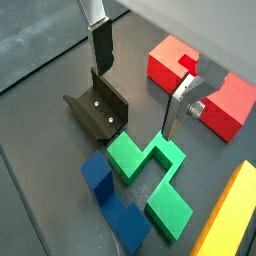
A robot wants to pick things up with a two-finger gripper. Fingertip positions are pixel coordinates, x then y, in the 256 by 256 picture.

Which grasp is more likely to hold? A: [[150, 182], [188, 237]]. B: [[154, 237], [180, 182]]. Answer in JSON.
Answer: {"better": "A", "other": "off_balance"}

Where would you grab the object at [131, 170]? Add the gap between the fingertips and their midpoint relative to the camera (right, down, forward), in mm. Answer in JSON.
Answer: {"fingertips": [[136, 193], [140, 144]], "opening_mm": 77, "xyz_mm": [26, 57, 304]}

